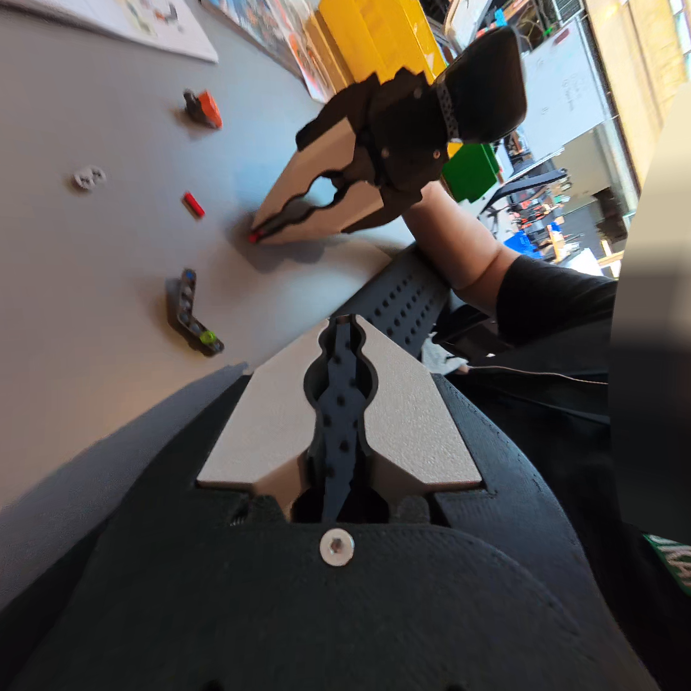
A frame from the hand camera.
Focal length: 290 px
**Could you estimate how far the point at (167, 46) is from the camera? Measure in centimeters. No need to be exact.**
21

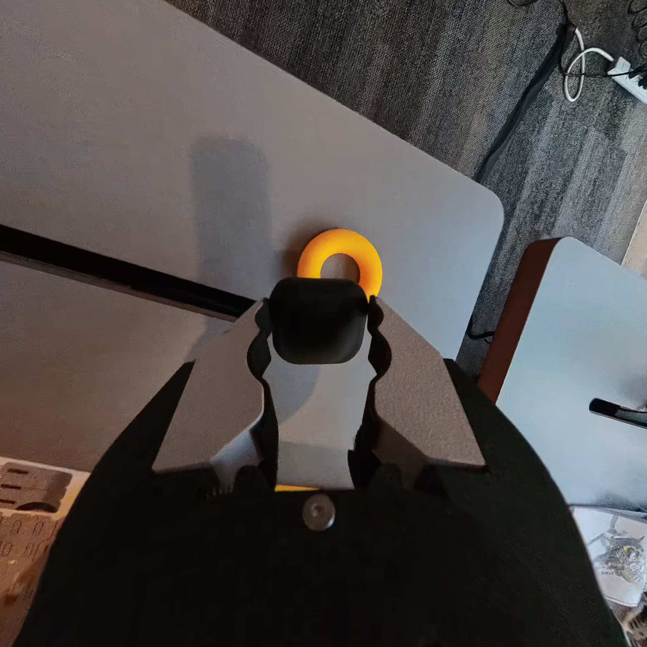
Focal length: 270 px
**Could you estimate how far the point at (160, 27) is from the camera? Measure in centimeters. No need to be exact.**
17

